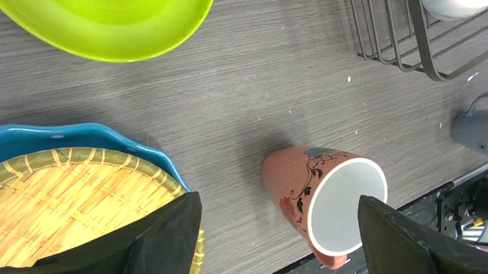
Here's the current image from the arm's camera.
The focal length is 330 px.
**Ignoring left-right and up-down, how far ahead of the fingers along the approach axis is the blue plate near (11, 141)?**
About 58 millimeters.

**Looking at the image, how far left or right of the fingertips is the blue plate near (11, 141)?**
166 millimeters to the left.

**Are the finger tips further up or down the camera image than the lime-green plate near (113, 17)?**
Down.

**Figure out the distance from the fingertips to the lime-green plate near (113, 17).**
About 183 millimeters.

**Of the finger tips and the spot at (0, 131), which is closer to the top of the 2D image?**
The spot at (0, 131).

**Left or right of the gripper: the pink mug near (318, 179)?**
Right.

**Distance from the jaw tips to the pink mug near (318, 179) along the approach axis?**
About 60 millimeters.

